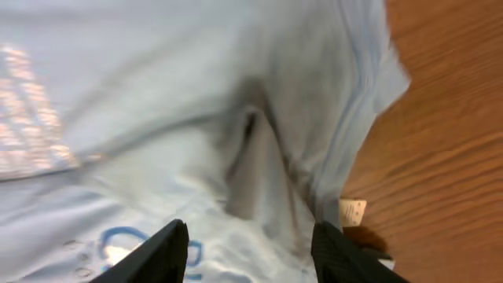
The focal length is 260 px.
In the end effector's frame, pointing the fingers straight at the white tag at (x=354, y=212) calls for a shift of 85 millimeters to the right and 68 millimeters down.
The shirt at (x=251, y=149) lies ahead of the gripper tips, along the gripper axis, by 95 millimeters.
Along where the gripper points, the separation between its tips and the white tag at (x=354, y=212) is 92 millimeters.
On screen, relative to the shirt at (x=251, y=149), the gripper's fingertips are lower.
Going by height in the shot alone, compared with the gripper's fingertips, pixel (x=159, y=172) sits higher.
